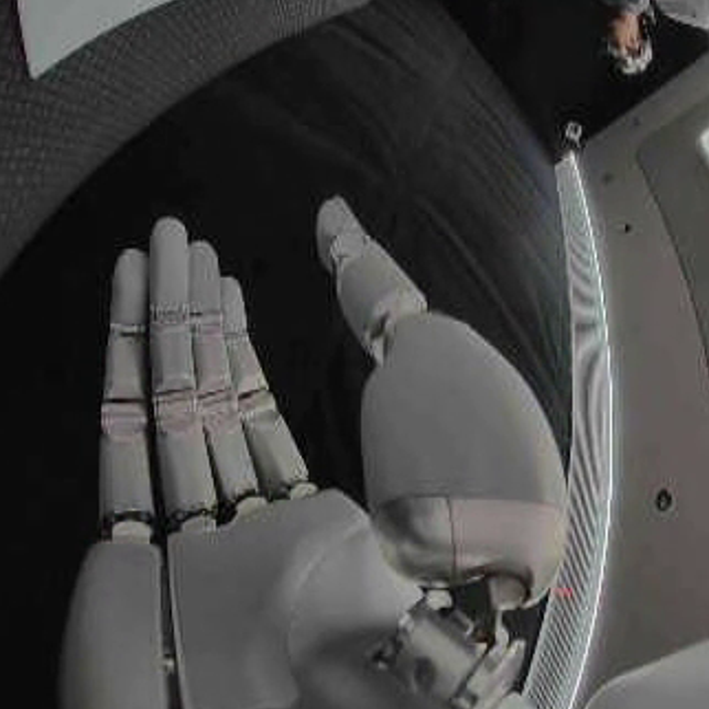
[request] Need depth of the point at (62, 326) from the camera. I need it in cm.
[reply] 16.5
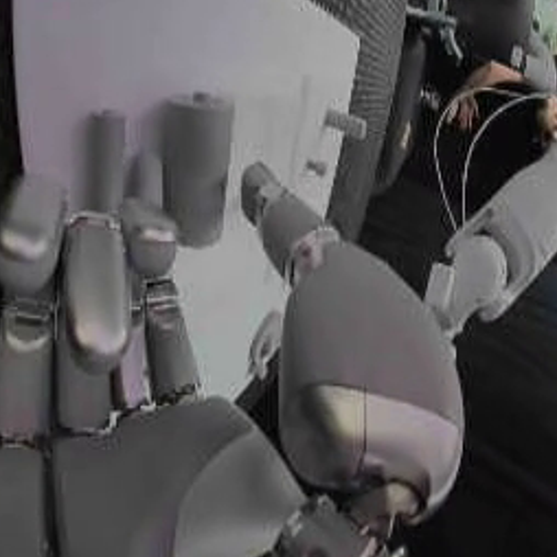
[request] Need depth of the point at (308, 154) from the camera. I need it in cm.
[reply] 29.2
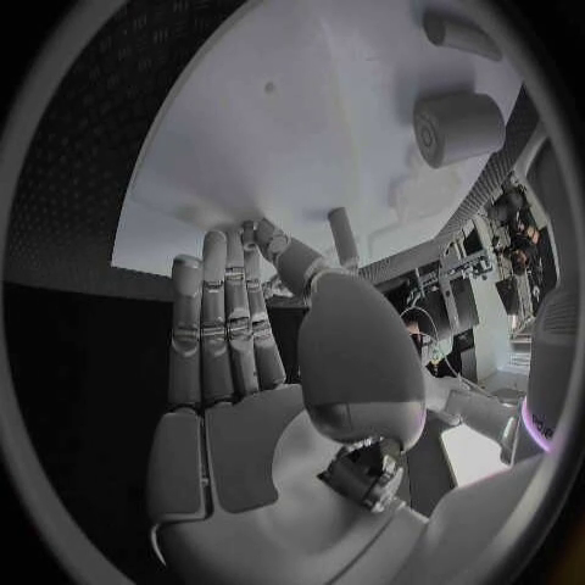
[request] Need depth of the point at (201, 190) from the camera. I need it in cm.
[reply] 8.0
